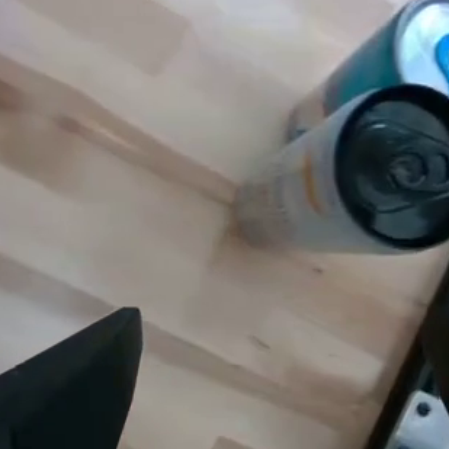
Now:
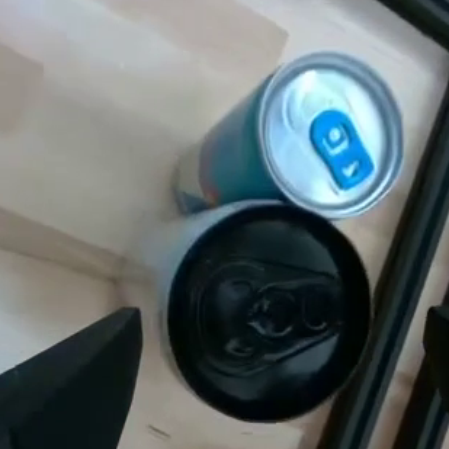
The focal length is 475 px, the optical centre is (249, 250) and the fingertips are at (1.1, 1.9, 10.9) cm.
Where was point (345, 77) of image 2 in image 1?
out of view
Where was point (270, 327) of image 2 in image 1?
[408, 177]
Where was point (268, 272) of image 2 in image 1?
[406, 134]
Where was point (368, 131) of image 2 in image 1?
out of view
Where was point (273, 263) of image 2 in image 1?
[410, 129]
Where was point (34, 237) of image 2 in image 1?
[172, 163]
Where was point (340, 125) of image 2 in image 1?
out of view
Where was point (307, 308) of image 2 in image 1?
[433, 169]
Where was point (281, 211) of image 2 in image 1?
[417, 92]
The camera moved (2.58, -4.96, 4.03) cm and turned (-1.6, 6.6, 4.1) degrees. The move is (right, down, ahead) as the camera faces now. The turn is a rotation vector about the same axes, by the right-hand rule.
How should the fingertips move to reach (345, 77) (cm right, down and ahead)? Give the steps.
Match in image 1: out of view, so can't triangulate
Depth by eye ≈ 15.0 cm
Right of the camera = (x − centre x) × depth ÷ focal length = (345 − 249) × 15.0 ÷ 475 = 3.0 cm
Down from the camera = (y − centre y) × depth ÷ focal length = (77 − 250) × 15.0 ÷ 475 = -5.5 cm
From the fingertips = (right, down, depth) − fingertips = (3.0, -5.5, 15.0) − (1.1, 1.9, 10.9) = (1.9, -7.4, 4.1) cm
Between the fingers? no
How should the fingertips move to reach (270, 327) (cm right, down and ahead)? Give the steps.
Match in image 1: (408, 177)
Lens distortion: small
With the camera's turn undone = (408, 177) rotated by (1.6, -6.6, -4.1) degrees = (344, 157)
Parallax in y = 157 − 327 = -170 px
Pixels from centre = 157 − 250 = -93 px
Depth = (focal length × move down − pixels from centre × move ahead) ÷ parallax = (475 × (-4.96) − (-93) × 4.03) ÷ (-170) = (-2356 − (-374.79)) ÷ (-170) = -1981.21 ÷ (-170) = 11.7 cm
Right of the camera = (x − centre x) × depth ÷ focal length = (270 − 249) × 11.7 ÷ 475 = 0.5 cm
Down from the camera = (y − centre y) × depth ÷ focal length = (327 − 250) × 11.7 ÷ 475 = 1.9 cm
From the fingertips = (right, down, depth) − fingertips = (0.5, 1.9, 11.7) − (1.1, 1.9, 10.9) = (-0.6, 0.0, 0.8) cm
Between the fingers? maybe
